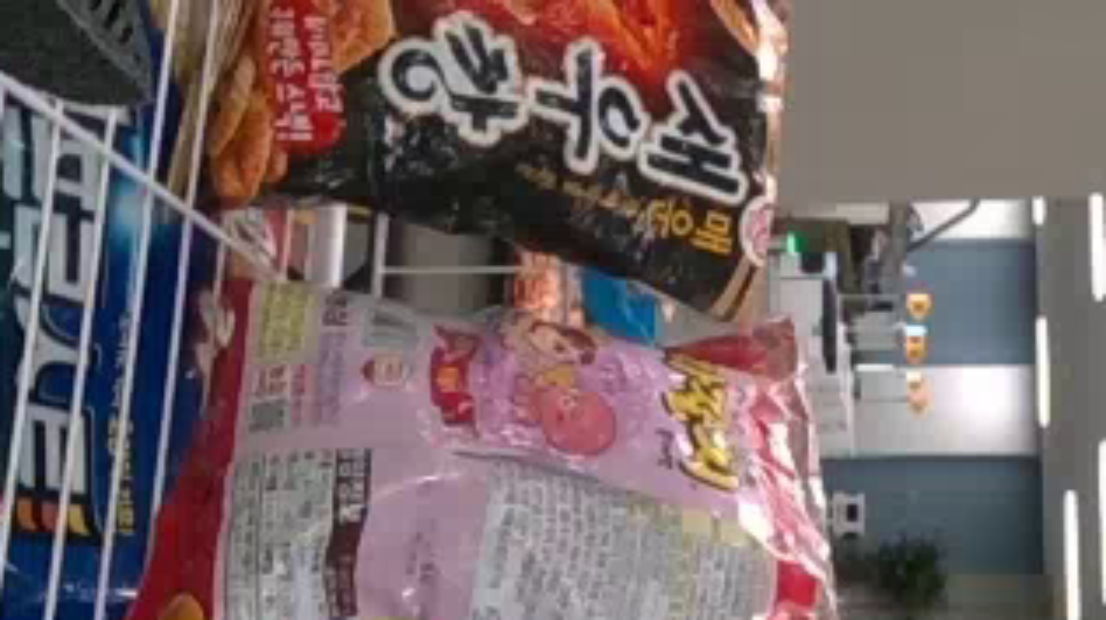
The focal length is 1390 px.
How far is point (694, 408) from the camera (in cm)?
45.1
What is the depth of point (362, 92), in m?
0.445
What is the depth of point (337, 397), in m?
0.405
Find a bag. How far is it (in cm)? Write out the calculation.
Location: (516, 502)
Opposite edges: (170, 504), (824, 540)
Size in pixels = √((824 − 170)² + (540 − 504)²) = 655 px
Real size ≈ 20.4 cm
Depth = focal length × real size ÷ size in pixels = 1390 × 20.4 ÷ 655 = 43.3 cm
